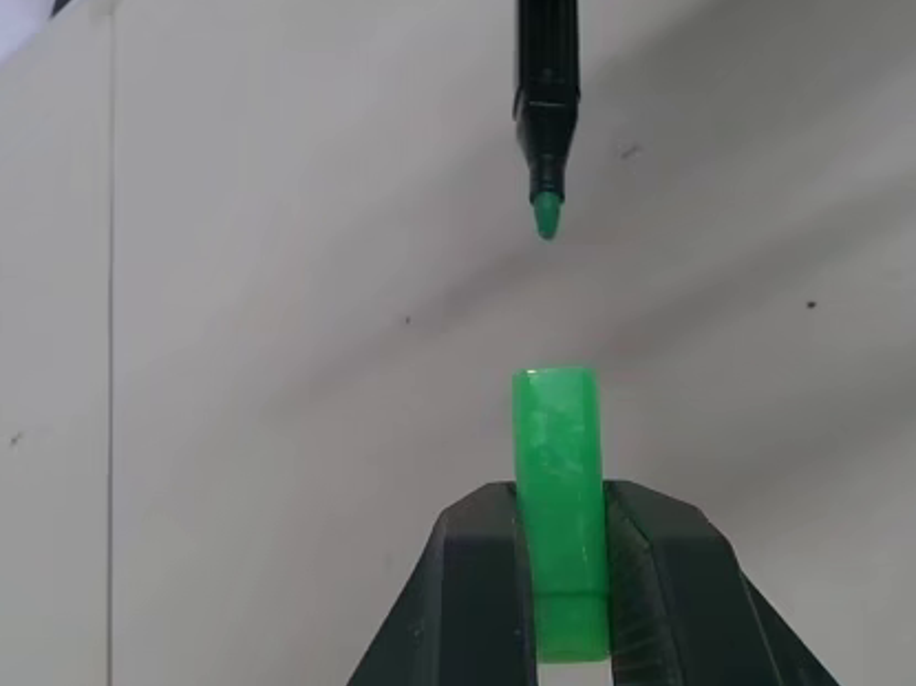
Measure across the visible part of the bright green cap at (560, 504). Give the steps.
True size ≈ 3.2 cm
Edge pixels: (553, 370), (569, 663)
Size in pixels = sqrt((569 - 553)^2 + (663 - 370)^2) = 293 px
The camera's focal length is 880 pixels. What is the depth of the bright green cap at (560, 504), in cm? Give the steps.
Depth = focal length * true size / size in pixels = 880 * 3.2 / 293 = 9.6 cm
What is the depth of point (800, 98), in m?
0.22
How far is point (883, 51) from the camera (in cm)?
21.1
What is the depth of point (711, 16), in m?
0.24
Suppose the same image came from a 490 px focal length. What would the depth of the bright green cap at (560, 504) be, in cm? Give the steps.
Depth = focal length * true size / size in pixels = 490 * 3.2 / 293 = 5.4 cm
